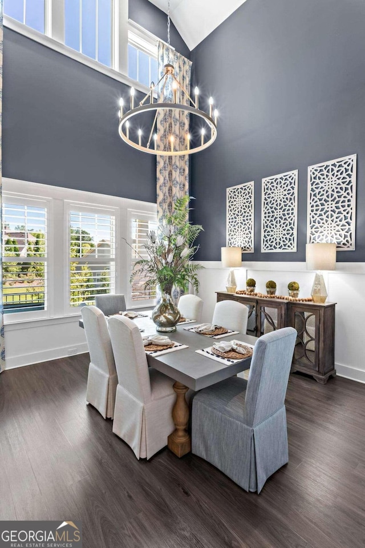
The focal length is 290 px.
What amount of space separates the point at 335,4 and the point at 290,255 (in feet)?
9.95

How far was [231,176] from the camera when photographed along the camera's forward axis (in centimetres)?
479

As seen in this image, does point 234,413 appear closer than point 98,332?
Yes

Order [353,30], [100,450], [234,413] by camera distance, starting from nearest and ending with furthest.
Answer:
[234,413]
[100,450]
[353,30]

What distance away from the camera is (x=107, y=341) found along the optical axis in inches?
92.5

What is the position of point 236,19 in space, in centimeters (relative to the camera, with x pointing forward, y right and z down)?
(467, 88, -417)

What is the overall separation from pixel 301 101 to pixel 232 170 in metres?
1.35

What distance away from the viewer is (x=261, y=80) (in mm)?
4297

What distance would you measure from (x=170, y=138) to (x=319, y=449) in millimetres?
3166

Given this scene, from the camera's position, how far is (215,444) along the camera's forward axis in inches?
72.5

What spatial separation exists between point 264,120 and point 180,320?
10.8 ft

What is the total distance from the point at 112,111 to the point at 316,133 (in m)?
3.05

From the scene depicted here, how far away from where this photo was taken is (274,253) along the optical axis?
415 cm

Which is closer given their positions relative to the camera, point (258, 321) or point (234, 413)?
point (234, 413)

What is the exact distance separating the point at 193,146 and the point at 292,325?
3918 mm

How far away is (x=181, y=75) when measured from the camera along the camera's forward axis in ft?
17.3

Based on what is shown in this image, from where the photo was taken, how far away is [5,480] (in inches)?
70.1

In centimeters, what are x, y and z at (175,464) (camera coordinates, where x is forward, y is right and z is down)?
(192, -4, 129)

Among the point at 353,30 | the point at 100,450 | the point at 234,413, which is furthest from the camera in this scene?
the point at 353,30

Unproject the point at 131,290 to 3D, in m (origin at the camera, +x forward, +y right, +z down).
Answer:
(4.78, -0.85, 0.28)

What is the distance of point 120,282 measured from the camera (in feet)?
15.2

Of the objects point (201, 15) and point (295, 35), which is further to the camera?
point (201, 15)

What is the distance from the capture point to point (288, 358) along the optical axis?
1.75 meters
